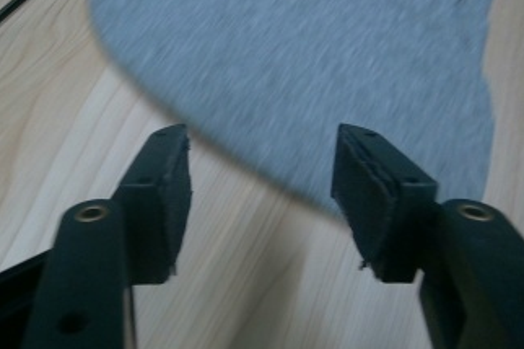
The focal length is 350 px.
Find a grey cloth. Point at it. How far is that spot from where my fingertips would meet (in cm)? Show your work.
Where the fingertips would meet: at (269, 164), depth ≈ 11.2 cm
Grey cloth: at (279, 49), depth ≈ 17.5 cm
Ahead = object depth - fingertip depth = 17.5 - 11.2 = 6.3 cm
Right of the fingertips ≈ 1.1 cm
Down from the fingertips ≈ -5.6 cm
Total distance = √(ahead² + right² + down²) = √(6.3² + 1.1² + (-5.6)²) = 8.5 cm
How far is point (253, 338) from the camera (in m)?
0.116
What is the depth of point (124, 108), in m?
0.159
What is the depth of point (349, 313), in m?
0.119
